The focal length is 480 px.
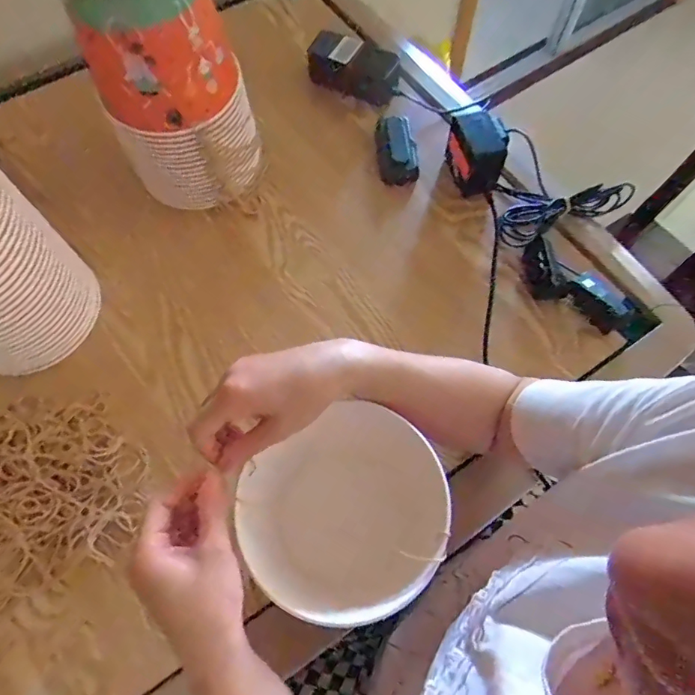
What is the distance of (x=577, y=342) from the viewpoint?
1.818ft

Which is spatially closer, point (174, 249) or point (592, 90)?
point (592, 90)

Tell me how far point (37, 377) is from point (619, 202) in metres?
0.734

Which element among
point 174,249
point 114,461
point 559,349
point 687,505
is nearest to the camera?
point 687,505

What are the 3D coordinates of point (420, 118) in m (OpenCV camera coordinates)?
(0.105, -0.330, 0.695)

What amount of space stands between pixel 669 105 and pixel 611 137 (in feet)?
0.230

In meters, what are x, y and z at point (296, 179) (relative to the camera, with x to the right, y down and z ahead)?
(-0.068, -0.222, 0.635)

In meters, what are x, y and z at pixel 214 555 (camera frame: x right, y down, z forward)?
(-0.086, 0.134, 0.310)

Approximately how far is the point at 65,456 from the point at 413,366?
360 mm

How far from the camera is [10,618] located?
0.432m

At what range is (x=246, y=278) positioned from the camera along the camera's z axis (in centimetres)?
58.3

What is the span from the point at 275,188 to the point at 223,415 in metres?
0.398

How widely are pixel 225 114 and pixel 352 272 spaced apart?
0.228 metres

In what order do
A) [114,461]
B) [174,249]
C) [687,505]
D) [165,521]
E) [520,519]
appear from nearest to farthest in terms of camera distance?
1. [687,505]
2. [165,521]
3. [520,519]
4. [114,461]
5. [174,249]

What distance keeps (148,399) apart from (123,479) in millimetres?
86

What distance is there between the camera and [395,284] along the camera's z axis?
0.583 metres

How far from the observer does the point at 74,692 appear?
1.386 feet

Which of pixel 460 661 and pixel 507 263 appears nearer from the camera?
pixel 460 661

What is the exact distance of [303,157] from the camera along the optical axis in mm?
647

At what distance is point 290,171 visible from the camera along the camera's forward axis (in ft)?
2.100

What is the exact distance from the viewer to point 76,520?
0.459 meters

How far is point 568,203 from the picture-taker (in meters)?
0.602
